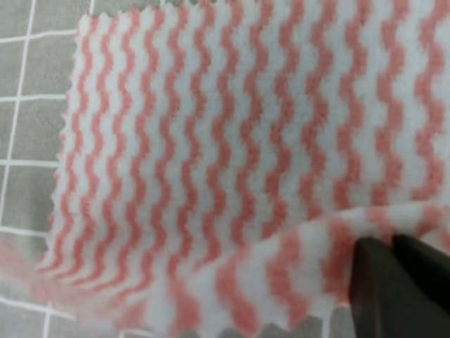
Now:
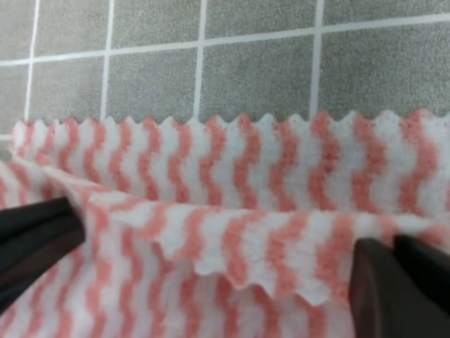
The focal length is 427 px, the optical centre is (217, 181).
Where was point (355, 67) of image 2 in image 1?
out of view
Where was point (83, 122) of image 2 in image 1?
[145, 9]
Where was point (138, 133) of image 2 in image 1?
[195, 12]
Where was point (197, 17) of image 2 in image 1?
out of view
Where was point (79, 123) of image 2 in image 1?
[140, 10]
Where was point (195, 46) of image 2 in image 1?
out of view
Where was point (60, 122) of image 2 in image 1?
[123, 11]
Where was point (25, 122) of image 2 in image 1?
[90, 15]
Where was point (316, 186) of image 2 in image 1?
[353, 36]
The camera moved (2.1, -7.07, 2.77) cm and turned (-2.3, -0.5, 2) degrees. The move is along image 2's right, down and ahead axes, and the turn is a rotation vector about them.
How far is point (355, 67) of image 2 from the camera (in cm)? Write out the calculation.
Match in image 1: out of view, so can't triangulate
Estimated depth ≈ 14.7 cm
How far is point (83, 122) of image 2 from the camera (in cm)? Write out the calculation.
Match in image 1: (145, 9)
Lens distortion: small
With the camera's turn undone = (145, 9) rotated by (2.3, 0.5, -2) degrees = (141, -8)
Parallax in y = -8 - 122 = -130 px
Pixels from centre = -8 - 181 = -189 px
Depth = (focal length · move down - pixels from centre · move ahead) / parallax = (427 · (-7.07) - (-189) · 2.77) / (-130) = (-3018.89 - (-523.53)) / (-130) = -2495.36 / (-130) = 19.2 cm
